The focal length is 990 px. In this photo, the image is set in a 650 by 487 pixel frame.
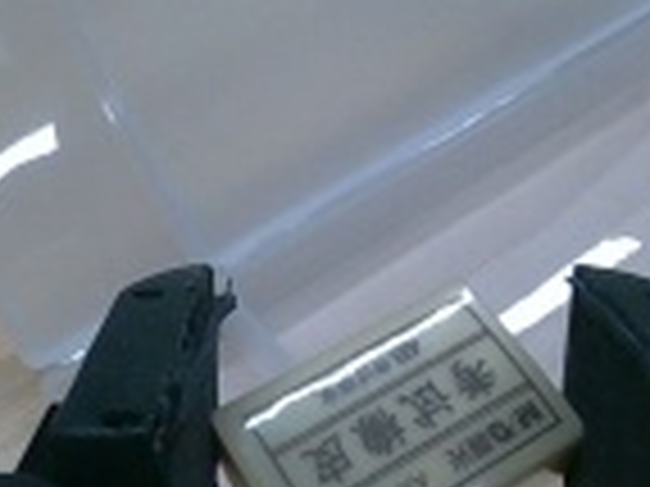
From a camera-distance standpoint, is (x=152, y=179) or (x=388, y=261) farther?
(x=388, y=261)

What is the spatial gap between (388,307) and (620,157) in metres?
0.075

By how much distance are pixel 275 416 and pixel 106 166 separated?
0.398 ft

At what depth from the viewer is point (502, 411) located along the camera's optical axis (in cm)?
9.2

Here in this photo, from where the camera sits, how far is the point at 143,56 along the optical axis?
8.14 inches

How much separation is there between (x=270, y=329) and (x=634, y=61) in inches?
4.86

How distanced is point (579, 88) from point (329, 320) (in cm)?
9.2

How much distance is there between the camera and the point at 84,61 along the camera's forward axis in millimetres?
201

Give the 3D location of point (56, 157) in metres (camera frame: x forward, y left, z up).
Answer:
(0.196, 0.053, 0.017)

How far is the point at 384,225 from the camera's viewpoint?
0.771 ft

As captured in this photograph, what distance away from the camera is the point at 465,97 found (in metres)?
0.240

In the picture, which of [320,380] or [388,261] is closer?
[320,380]

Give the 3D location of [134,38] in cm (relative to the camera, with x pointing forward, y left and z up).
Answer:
(20.7, 4.0, 4.2)

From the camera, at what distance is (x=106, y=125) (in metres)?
0.202

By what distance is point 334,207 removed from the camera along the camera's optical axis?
0.222m

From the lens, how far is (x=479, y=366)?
0.094m

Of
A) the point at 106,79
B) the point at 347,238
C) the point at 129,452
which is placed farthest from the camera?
the point at 347,238
